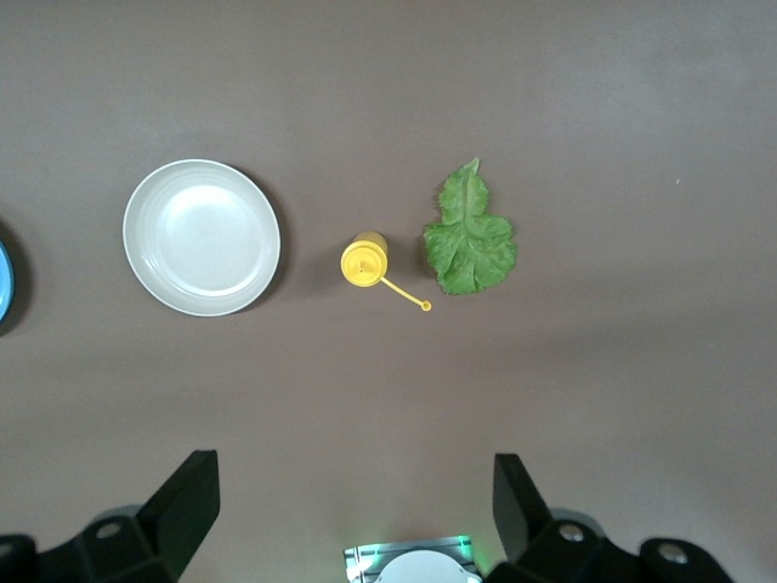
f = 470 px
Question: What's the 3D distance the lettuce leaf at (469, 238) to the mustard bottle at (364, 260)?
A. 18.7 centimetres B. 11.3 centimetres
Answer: A

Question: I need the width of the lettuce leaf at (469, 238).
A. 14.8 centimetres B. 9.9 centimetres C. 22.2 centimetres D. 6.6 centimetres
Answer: B

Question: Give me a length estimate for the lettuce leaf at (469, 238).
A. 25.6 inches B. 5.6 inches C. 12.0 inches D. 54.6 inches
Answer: B

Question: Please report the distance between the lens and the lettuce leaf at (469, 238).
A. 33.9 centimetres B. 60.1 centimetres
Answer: B

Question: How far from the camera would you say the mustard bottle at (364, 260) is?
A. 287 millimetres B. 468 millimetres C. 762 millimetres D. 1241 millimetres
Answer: B

